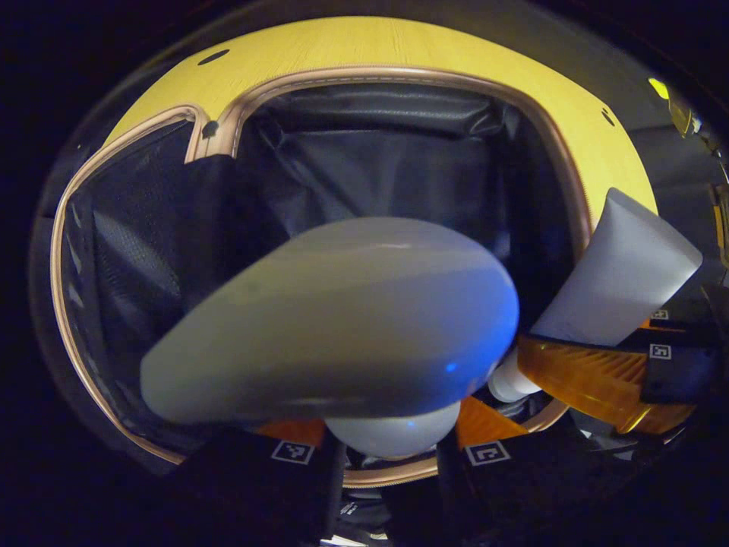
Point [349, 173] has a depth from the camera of 16.9 cm.
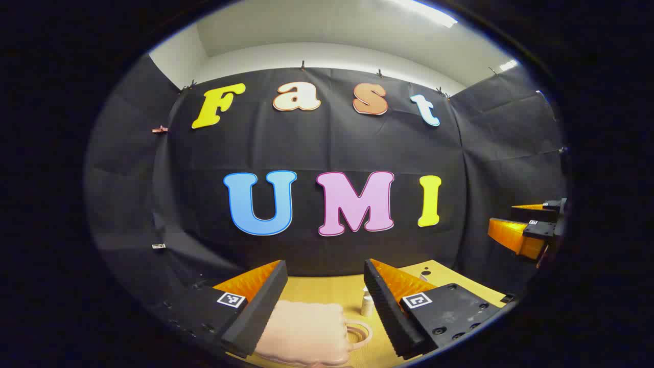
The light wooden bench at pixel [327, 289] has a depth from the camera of 63.2 cm.
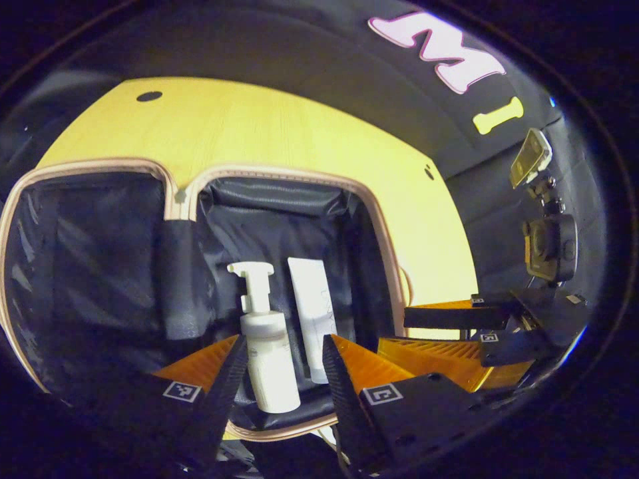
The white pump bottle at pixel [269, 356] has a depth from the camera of 15.5 cm.
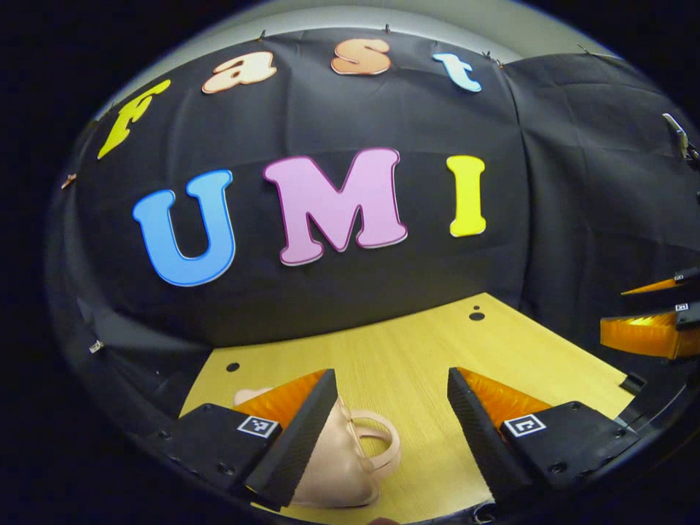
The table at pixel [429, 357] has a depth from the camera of 56.3 cm.
